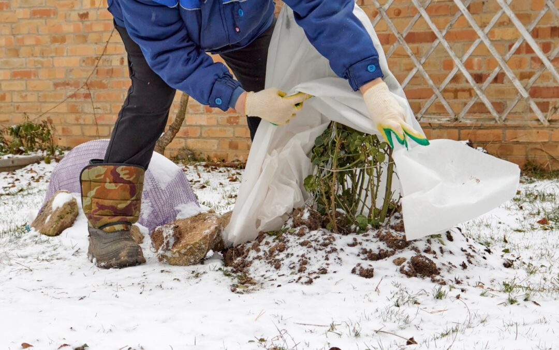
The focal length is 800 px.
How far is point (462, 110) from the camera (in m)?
4.19
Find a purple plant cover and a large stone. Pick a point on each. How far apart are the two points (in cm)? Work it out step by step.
Purple plant cover: at (155, 183), depth ≈ 306.3 cm
Large stone: at (188, 239), depth ≈ 257.8 cm
Gap across the image ≈ 25.3 cm
Depth gap = 306.3 - 257.8 = 48.5 cm
Straight-line distance = sqrt(gap across the image^2 + depth gap^2) = sqrt(25.3^2 + 48.5^2) = 54.7 cm
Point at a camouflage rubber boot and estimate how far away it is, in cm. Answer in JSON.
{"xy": [112, 212], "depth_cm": 256.0}
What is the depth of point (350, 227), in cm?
257.5
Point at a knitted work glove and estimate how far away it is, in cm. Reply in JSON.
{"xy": [390, 116], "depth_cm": 221.9}
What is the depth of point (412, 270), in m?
2.30
